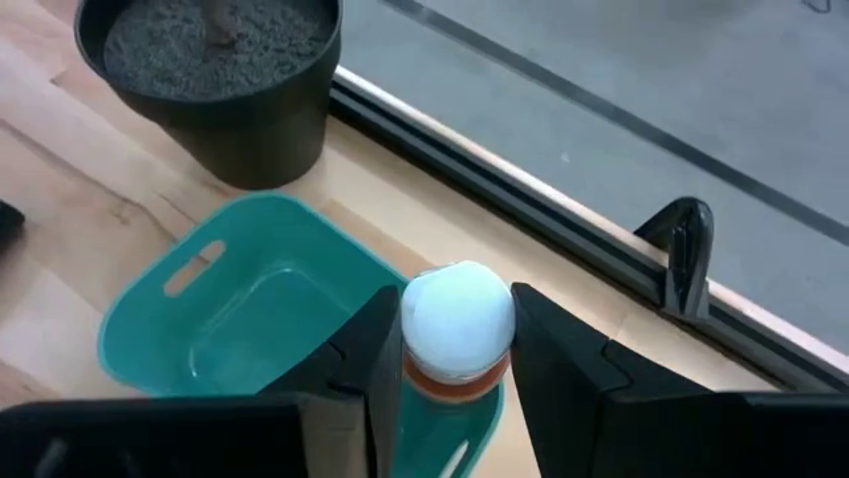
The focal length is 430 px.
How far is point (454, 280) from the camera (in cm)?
10.1
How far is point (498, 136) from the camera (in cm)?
145.2
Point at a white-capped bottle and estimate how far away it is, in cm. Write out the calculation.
Position in the image: (457, 325)
Opposite edges: (444, 267), (474, 378)
Apparent size = sqrt((474 - 444)**2 + (378 - 267)**2) = 115 px
Physical size ~ 2.6 cm
Depth = focal length * physical size / apparent size = 430 * 2.6 / 115 = 9.7 cm
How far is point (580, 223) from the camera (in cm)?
26.4
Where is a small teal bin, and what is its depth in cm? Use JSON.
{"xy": [227, 319], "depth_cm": 23.4}
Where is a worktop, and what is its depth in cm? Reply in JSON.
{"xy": [80, 227], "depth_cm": 25.4}
